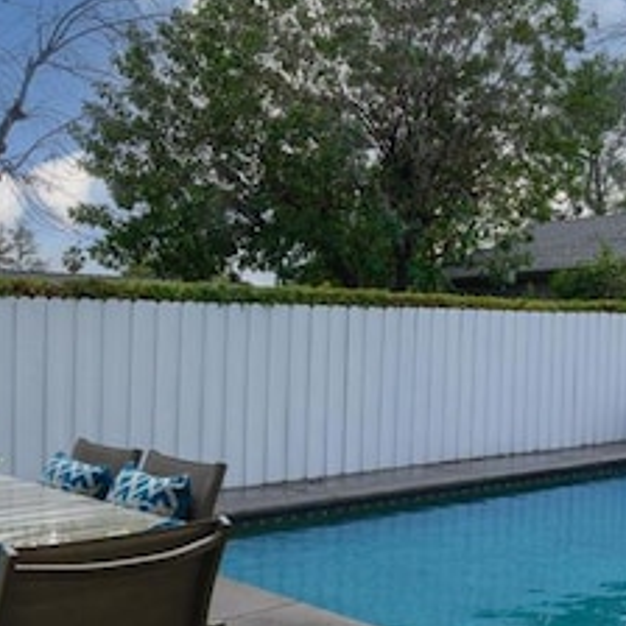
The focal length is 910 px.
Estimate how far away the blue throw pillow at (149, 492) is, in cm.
308.4
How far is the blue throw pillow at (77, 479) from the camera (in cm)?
349.1
